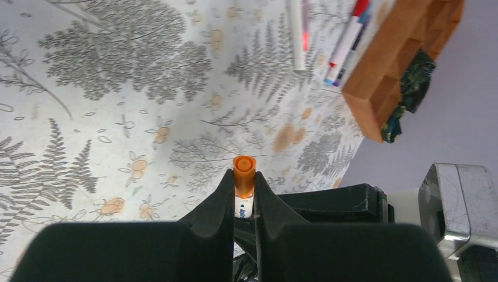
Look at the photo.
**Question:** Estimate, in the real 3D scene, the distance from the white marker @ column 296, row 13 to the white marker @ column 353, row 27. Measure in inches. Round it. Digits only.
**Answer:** 5

